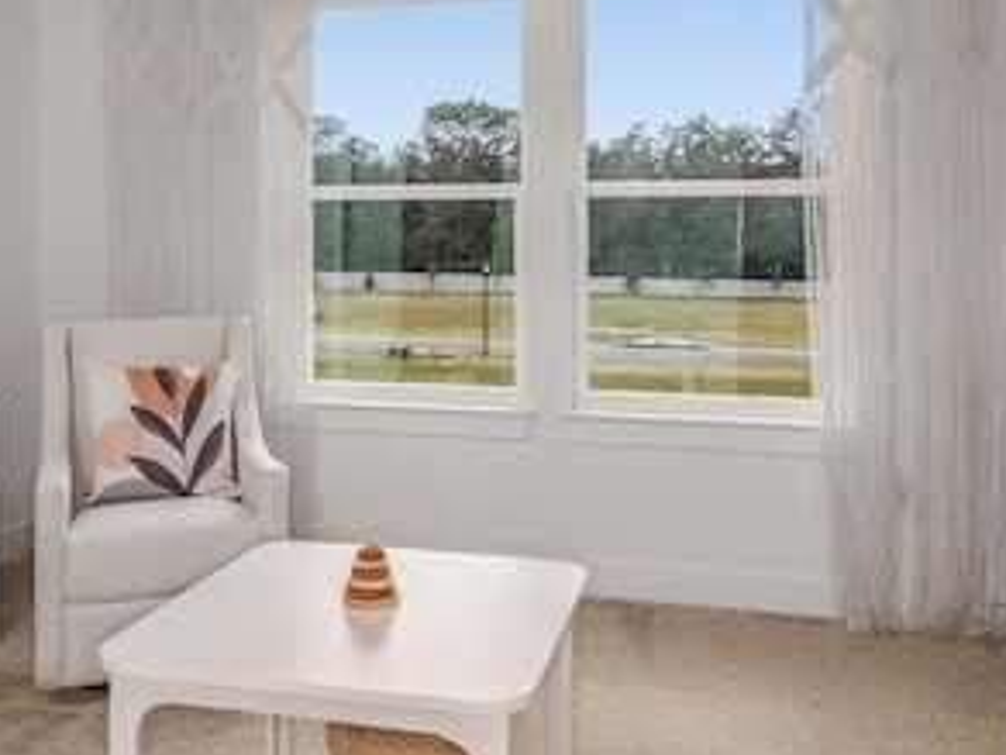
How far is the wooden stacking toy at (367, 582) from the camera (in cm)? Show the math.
Edges: (371, 542), (371, 612)
Actual size ≈ 12.2 cm
Apparent size = 612 - 542 = 70 px
Focal length ≈ 1150 px
Distance from the camera = focal length · actual size / apparent size = 1150 · 12.2 / 70 = 200.4 cm
